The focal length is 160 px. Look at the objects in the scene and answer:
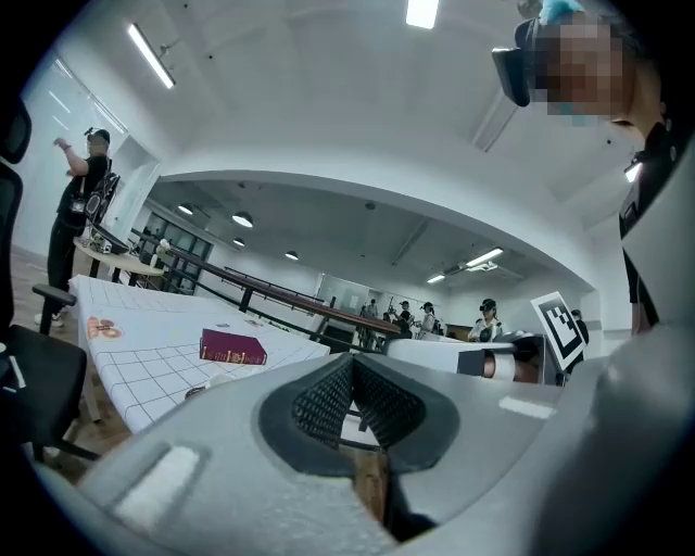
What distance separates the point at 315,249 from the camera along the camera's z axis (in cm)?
606.7

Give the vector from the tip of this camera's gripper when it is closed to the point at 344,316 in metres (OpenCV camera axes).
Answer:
(-0.054, 0.273, 1.120)

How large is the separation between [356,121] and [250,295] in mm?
2398

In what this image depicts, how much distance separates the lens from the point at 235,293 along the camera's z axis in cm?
639.9

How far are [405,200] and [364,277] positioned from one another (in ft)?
15.27

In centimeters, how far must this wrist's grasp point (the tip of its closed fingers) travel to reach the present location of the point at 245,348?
57.7

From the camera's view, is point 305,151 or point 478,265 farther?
point 478,265

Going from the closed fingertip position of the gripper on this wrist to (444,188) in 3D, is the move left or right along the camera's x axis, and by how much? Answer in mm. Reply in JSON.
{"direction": "right", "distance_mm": 946}

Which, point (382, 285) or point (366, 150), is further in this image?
point (382, 285)

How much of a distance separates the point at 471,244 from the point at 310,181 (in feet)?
14.31

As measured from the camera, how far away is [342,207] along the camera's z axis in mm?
4021

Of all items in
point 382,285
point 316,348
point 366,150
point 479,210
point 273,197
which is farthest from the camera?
point 382,285

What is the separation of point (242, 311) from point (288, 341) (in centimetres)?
71.3

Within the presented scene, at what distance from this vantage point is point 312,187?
5.417 feet

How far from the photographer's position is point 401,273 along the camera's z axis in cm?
609.4

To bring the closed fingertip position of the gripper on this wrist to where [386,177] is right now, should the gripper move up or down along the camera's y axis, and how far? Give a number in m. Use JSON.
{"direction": "up", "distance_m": 1.001}

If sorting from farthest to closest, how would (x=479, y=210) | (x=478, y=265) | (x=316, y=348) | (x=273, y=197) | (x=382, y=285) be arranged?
(x=382, y=285), (x=273, y=197), (x=478, y=265), (x=479, y=210), (x=316, y=348)

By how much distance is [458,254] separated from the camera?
4.49m

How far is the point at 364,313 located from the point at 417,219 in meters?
3.71

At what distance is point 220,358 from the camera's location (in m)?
0.40

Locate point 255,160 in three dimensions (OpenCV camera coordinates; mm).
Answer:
(-1157, -1386, 1600)

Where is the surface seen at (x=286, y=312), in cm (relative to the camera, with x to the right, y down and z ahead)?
(-263.8, 156.7, 635.3)

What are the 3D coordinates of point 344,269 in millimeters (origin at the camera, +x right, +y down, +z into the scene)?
(-226, -152, 6119)

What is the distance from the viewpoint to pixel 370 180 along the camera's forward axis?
1.45 metres

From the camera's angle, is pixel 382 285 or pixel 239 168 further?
pixel 382 285

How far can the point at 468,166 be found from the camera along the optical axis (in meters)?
1.49

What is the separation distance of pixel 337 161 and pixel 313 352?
1.76 m
